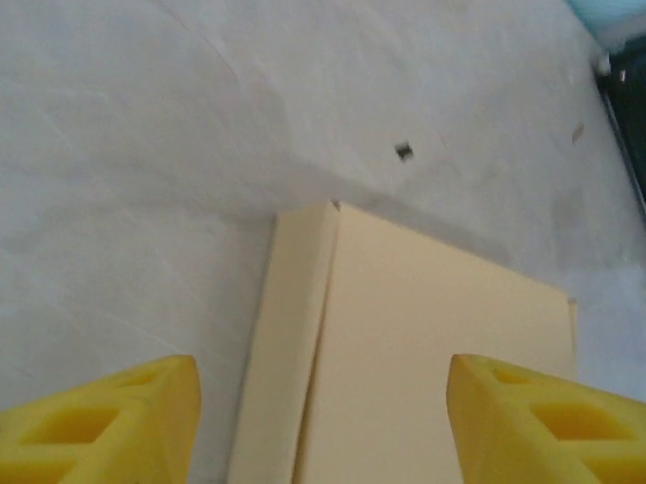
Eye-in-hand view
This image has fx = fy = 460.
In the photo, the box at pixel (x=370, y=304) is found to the right of the gripper.
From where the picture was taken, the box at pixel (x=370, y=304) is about 0.182 metres away.
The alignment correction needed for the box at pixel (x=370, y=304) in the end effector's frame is 0.020 metres to the right and 0.042 metres down.
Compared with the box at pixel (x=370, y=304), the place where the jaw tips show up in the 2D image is lower.
